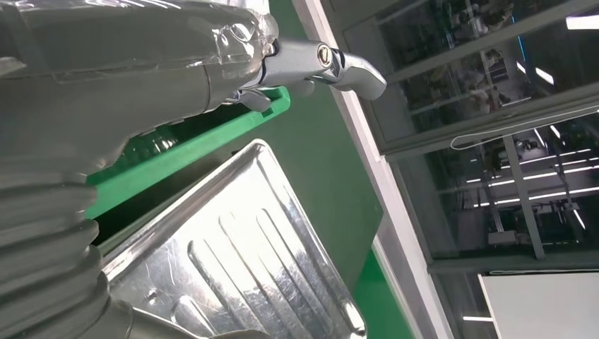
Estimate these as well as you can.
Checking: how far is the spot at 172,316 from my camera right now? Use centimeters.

21.0

